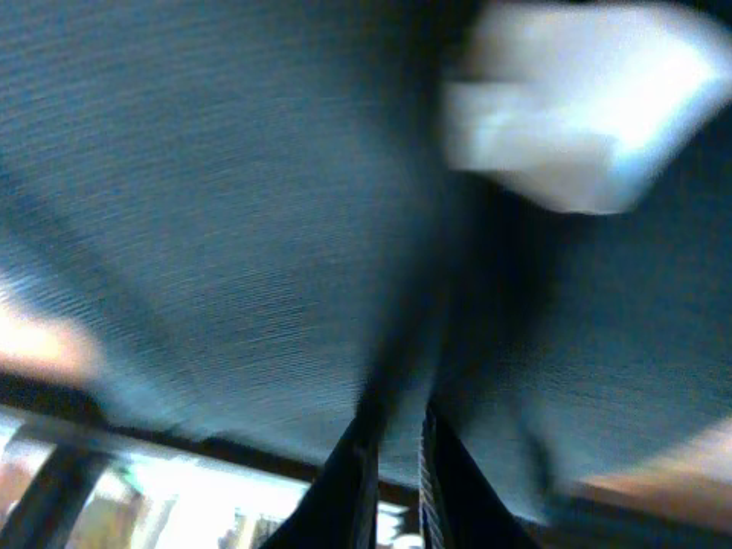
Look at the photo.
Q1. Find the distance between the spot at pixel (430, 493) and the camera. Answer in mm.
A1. I'd estimate 67 millimeters.

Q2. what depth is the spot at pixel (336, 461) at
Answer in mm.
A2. 76 millimeters, roughly.

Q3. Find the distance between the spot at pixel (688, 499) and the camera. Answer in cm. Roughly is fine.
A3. Looks like 17 centimeters.

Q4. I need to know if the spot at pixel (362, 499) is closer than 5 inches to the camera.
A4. yes

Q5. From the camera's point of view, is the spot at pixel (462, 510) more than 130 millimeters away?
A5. no

